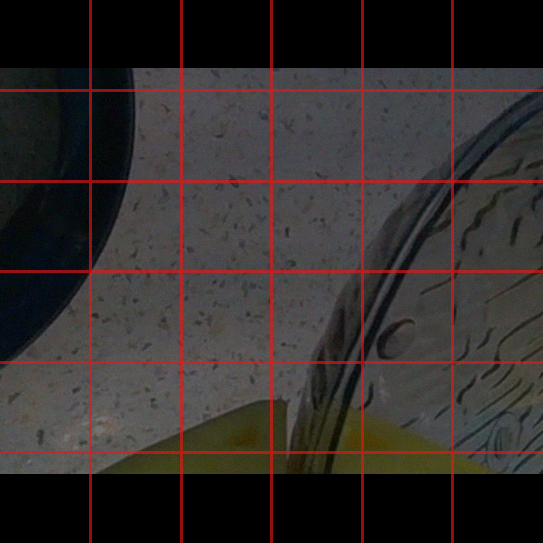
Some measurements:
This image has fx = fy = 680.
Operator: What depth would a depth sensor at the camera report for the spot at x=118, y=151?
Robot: 18.0 cm.
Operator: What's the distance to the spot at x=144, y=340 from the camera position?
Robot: 21.1 cm.
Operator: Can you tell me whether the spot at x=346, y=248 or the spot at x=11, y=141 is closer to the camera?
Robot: The spot at x=11, y=141.
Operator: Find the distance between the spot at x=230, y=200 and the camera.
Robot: 22.6 cm.
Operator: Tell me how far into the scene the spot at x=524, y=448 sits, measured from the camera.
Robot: 14.6 cm.
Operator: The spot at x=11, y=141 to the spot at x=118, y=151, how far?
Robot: 2.7 cm.
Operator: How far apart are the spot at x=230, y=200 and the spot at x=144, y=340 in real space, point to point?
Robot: 5.4 cm.
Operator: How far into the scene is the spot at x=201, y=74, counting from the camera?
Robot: 21.4 cm.
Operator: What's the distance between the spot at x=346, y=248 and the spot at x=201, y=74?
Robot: 9.0 cm.
